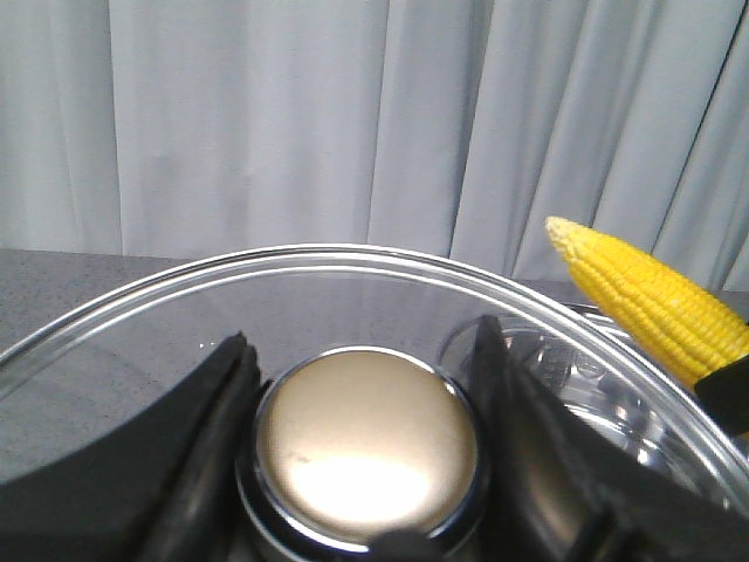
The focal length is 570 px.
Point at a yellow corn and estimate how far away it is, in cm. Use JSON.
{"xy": [691, 333], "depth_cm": 31.5}
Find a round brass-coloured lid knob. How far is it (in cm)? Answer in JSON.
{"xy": [368, 447], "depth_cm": 9.5}
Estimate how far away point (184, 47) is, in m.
0.65
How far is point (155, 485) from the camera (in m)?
0.07
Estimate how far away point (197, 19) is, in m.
0.64
